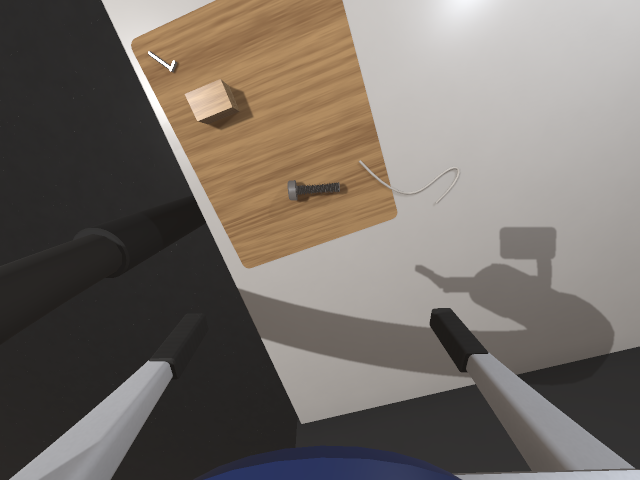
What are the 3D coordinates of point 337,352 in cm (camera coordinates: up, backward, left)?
(-23.1, -49.6, -3.6)

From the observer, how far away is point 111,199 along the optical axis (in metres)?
1.051

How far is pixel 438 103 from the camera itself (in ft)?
1.151

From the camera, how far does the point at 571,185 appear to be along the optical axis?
39.3 cm

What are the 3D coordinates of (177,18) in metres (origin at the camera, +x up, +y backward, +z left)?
(0.287, -0.313, 0.184)

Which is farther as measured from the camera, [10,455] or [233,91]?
[10,455]

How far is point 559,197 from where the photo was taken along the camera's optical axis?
399 millimetres

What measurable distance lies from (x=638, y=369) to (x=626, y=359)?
0.024 m

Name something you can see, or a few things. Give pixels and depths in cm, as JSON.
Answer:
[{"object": "block", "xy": [212, 102], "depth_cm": 31.5}, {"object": "bolt", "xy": [297, 190], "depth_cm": 36.6}, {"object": "hex key", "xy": [163, 62], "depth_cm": 32.4}]

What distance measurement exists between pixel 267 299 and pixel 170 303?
103.9cm

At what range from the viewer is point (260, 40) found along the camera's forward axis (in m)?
0.322

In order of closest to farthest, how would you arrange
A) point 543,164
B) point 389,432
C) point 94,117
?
point 543,164, point 389,432, point 94,117

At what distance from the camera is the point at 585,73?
13.45 inches

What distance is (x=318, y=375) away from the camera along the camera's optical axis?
1.692 feet

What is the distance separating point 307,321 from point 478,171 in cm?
39.4

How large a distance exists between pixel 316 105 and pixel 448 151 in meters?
0.213

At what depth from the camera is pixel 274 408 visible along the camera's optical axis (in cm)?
148.1

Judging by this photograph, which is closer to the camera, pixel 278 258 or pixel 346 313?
pixel 278 258
